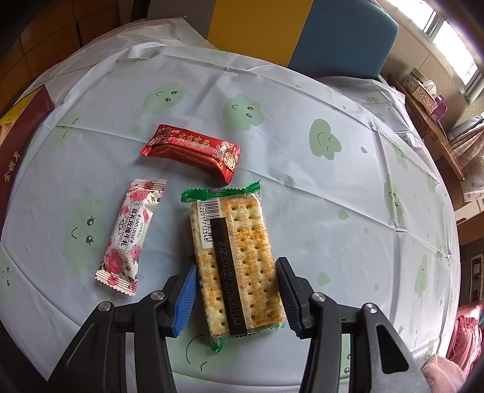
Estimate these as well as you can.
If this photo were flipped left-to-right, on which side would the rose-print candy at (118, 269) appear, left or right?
Right
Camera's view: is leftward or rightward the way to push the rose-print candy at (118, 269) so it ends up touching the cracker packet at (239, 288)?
Rightward
